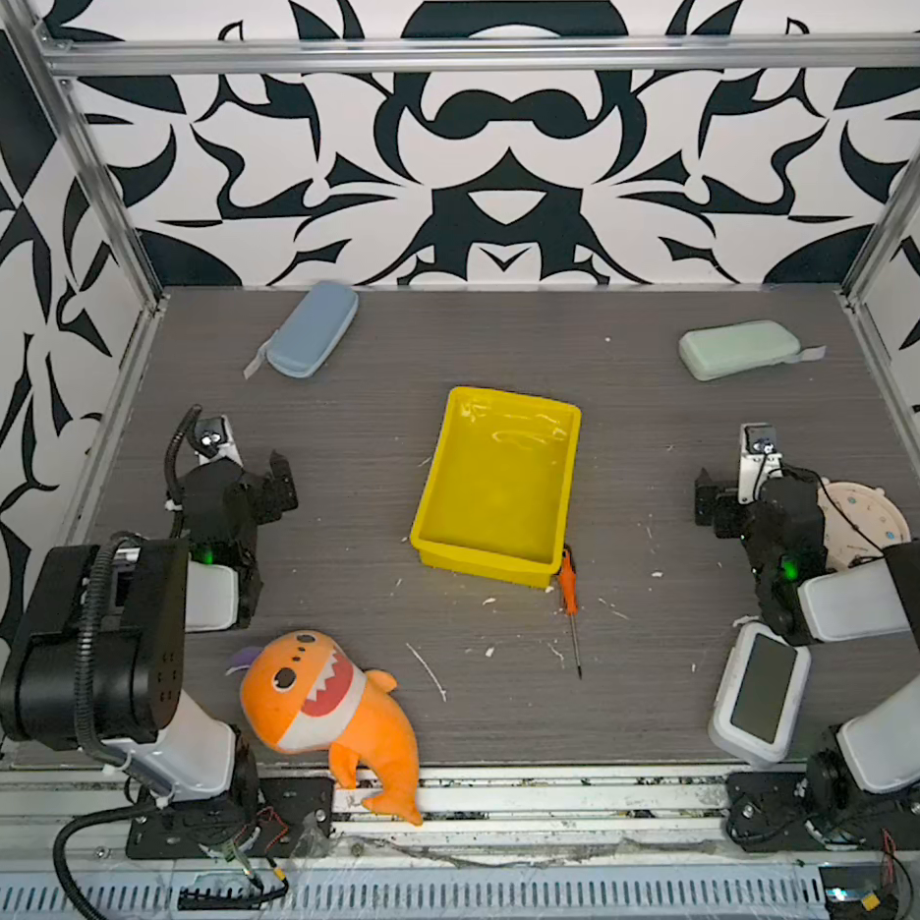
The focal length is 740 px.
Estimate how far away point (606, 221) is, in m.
1.19
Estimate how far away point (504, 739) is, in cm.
80.3
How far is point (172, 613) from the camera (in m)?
0.51
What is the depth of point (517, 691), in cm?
84.0
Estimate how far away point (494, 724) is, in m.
0.81
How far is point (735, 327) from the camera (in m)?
1.15
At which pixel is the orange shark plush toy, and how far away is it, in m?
(302, 695), 0.746 m
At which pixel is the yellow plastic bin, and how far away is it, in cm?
(495, 505), 97.9 cm
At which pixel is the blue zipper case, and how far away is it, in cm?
(304, 340), 113.9 cm
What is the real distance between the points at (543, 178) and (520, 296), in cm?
21.5
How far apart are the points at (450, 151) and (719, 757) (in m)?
0.84
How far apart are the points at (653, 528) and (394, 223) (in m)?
0.60
